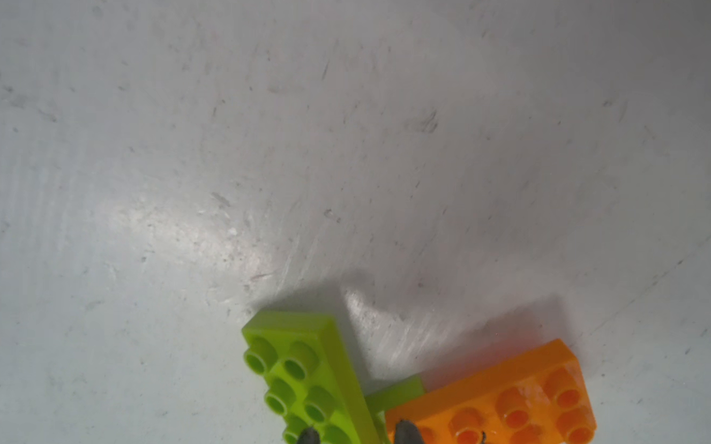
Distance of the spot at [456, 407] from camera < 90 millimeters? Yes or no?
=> no
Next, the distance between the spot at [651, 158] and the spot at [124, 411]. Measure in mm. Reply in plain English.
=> The distance is about 197 millimeters.
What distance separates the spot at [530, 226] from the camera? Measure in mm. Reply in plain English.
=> 125 millimeters, roughly.
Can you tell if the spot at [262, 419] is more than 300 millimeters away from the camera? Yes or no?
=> no
